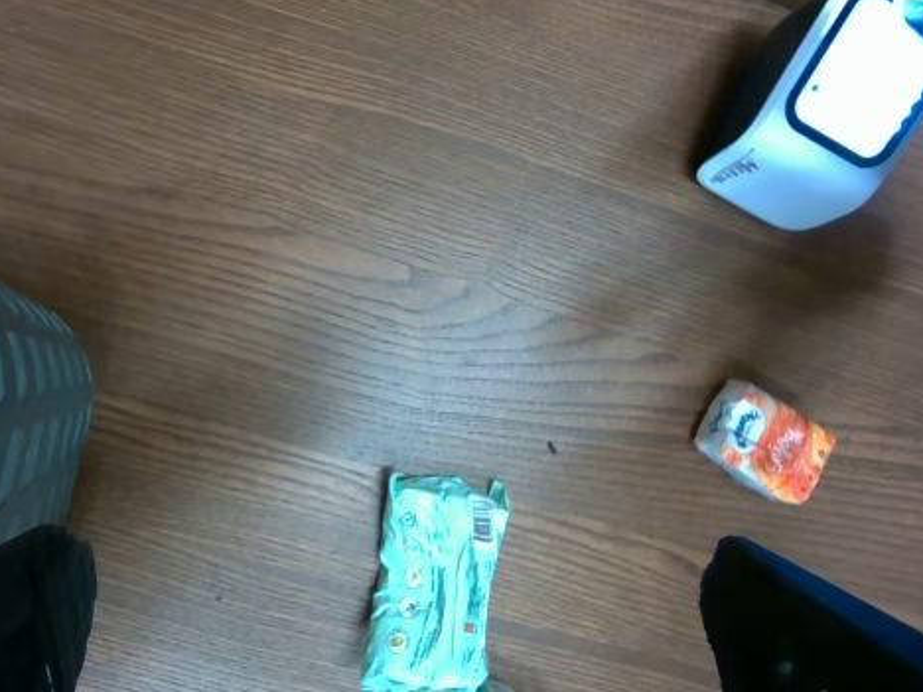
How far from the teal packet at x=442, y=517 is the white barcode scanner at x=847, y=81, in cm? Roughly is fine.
about 34 cm
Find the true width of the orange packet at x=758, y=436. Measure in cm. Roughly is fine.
about 8 cm
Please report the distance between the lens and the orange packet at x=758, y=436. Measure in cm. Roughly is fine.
about 40 cm
